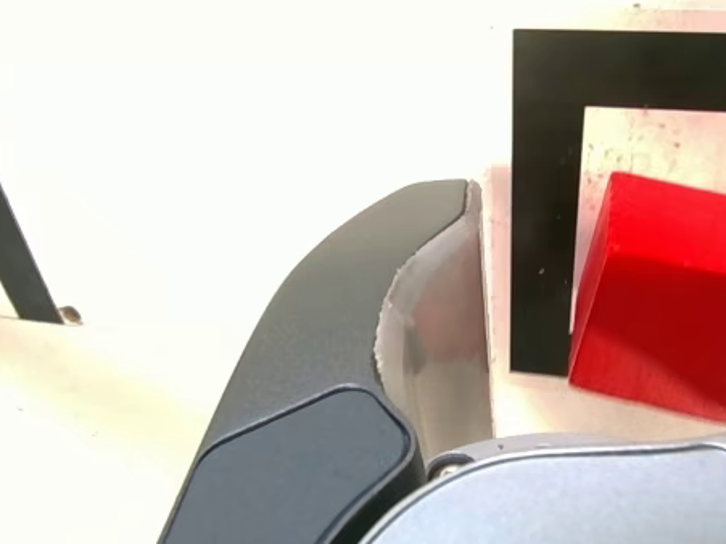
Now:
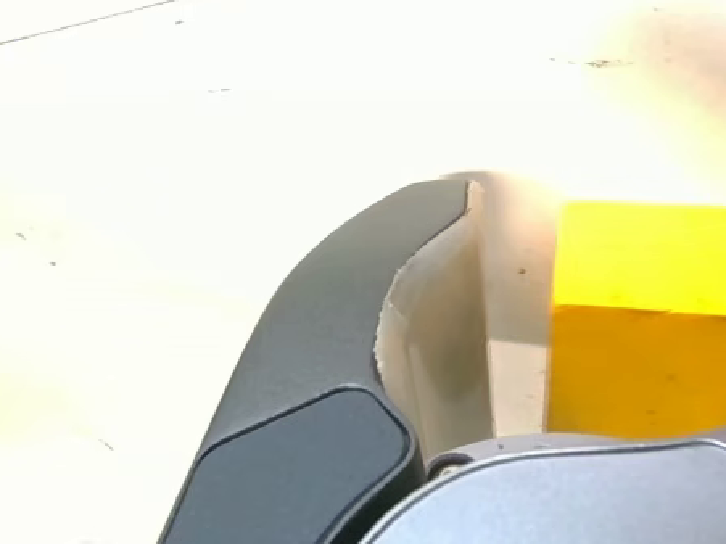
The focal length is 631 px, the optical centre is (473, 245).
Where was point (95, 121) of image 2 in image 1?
[153, 380]
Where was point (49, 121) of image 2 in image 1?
[120, 371]
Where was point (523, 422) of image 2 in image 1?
out of view
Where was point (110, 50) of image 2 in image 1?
[175, 353]
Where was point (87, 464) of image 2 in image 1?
out of view
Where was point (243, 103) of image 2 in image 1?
hidden
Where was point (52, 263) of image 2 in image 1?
[93, 435]
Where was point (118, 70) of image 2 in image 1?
[177, 363]
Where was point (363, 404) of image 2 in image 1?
on the gripper
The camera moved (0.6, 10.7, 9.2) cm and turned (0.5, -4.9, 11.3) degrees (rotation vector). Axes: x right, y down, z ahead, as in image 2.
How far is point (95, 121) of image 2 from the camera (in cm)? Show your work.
Match in image 1: (153, 380)
Lens distortion: small
Corrected for the turn = (153, 380) rotated by (-0.5, 4.9, -11.3) degrees = (249, 434)
Disparity in y = 434 − 121 = 313 px
Pixels from centre = 434 − 245 = 189 px
Depth = (focal length × move down − pixels from centre × move ahead) ÷ disparity = (631 × 10.7 − 189 × 9.2) ÷ 313 = (6751.7 − 1738.8) ÷ 313 = 5012.9 ÷ 313 = 16.0 cm
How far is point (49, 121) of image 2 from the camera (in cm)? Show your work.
Match in image 1: (120, 371)
Lens distortion: small
Corrected for the turn = (120, 371) rotated by (-0.5, 4.9, -11.3) degrees = (217, 431)
Disparity in y = 431 − 121 = 310 px
Pixels from centre = 431 − 245 = 186 px
Depth = (focal length × move down − pixels from centre × move ahead) ÷ disparity = (631 × 10.7 − 186 × 9.2) ÷ 310 = (6751.7 − 1711.2) ÷ 310 = 5040.5 ÷ 310 = 16.3 cm
